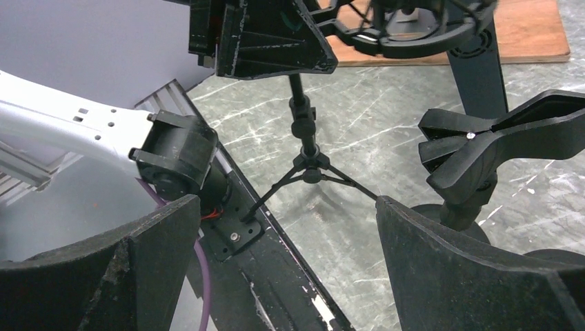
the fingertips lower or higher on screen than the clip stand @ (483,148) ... Lower
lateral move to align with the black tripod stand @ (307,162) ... Right 1.6 cm
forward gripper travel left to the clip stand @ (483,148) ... 1.9 cm
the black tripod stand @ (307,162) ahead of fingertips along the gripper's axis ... 14.9 cm
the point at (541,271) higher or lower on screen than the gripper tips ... Lower
